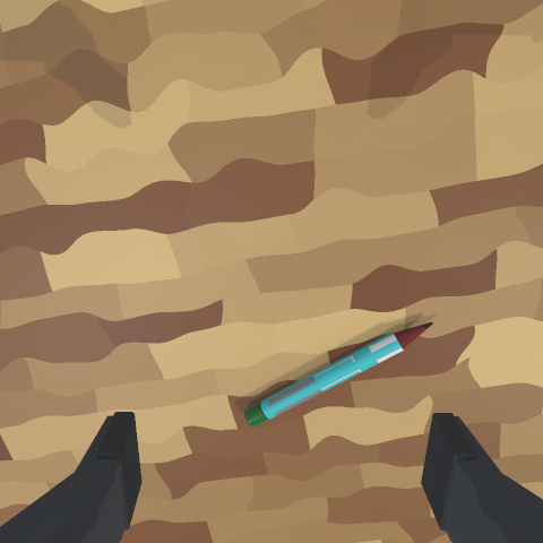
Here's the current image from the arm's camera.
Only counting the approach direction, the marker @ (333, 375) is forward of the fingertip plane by 14.5 cm.
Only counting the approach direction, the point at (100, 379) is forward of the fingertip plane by 16.3 cm.
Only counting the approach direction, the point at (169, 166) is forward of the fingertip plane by 16.5 cm.
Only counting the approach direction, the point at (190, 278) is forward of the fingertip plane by 16.2 cm.
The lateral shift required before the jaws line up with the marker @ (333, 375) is 4.0 cm right.
